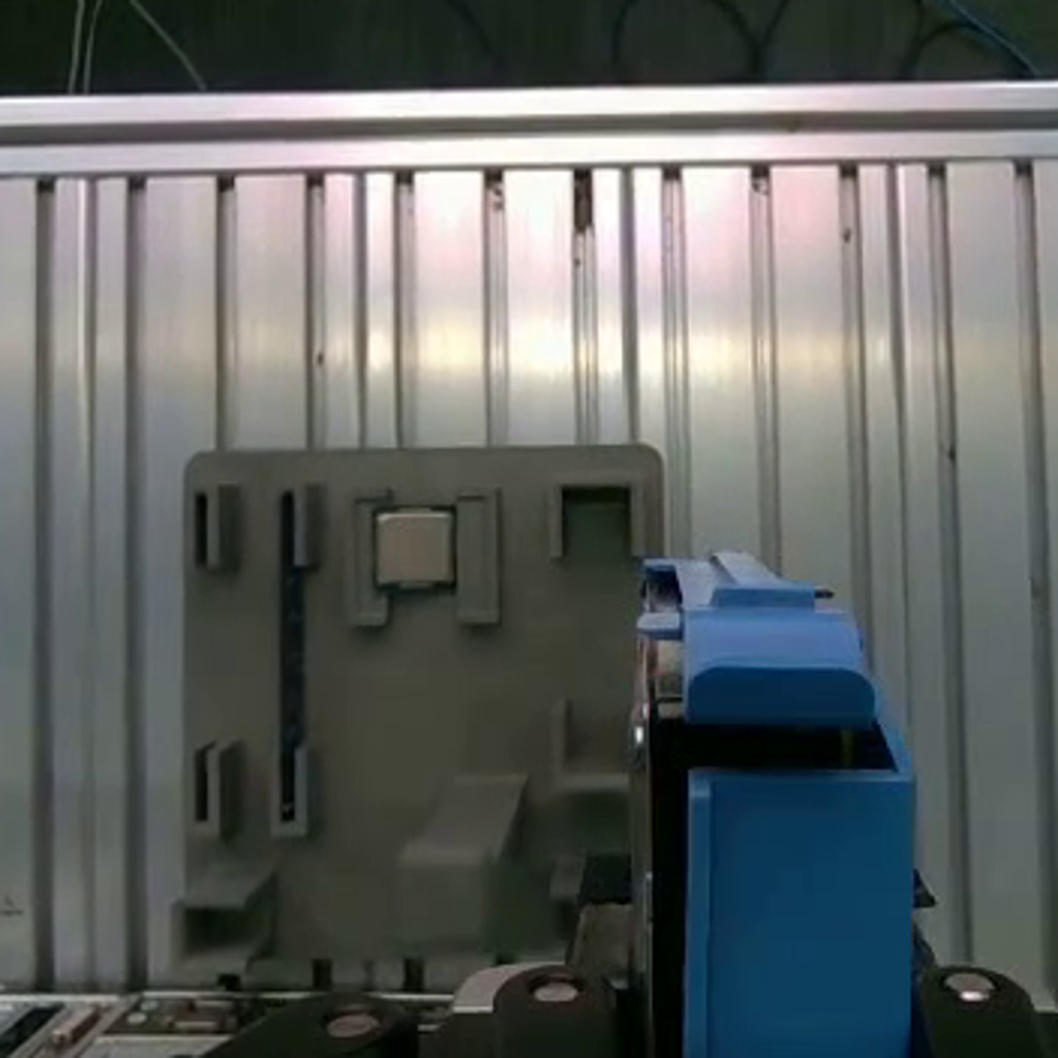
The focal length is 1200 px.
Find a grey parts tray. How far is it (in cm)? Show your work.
Location: (515, 689)
Edges: (402, 976), (427, 448)
Apparent size = √((427 - 402)² + (976 - 448)²) = 529 px
Actual size ≈ 22.9 cm
Distance = focal length × actual size / apparent size = 1200 × 22.9 / 529 = 51.9 cm
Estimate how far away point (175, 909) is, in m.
0.471
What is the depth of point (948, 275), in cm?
53.9
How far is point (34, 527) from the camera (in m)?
0.522
